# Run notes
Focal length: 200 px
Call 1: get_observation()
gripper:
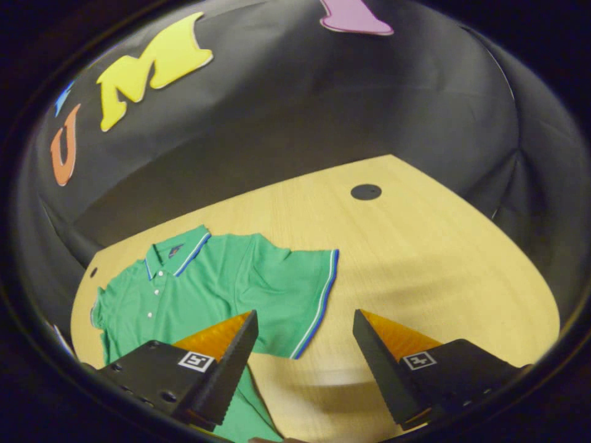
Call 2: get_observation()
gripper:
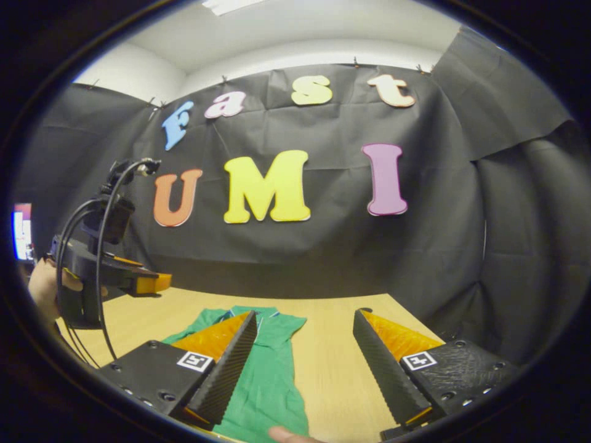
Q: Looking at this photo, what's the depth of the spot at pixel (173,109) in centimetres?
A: Approximately 99.0 centimetres
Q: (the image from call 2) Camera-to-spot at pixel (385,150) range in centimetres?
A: Approximately 70.3 centimetres
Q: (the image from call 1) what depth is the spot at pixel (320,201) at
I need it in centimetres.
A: Approximately 32.8 centimetres
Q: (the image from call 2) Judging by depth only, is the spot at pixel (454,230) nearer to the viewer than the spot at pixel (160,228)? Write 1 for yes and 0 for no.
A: 1
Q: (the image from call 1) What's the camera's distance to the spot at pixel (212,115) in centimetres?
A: Approximately 28.6 centimetres
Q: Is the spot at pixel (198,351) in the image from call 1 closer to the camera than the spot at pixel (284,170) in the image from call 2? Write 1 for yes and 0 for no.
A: 1
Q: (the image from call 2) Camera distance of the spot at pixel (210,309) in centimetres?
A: Approximately 59.0 centimetres
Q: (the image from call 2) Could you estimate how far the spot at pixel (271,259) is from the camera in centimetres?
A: Approximately 71.5 centimetres
